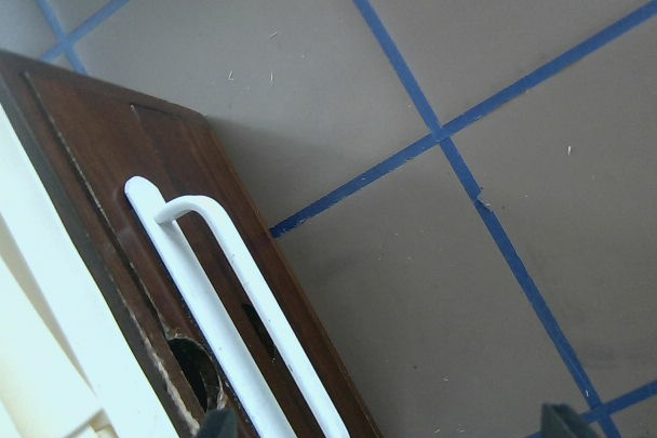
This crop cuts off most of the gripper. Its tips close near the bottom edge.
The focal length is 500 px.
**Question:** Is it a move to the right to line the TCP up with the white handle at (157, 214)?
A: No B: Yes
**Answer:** A

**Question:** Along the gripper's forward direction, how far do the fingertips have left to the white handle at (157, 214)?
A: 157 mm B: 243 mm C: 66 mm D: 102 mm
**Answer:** D

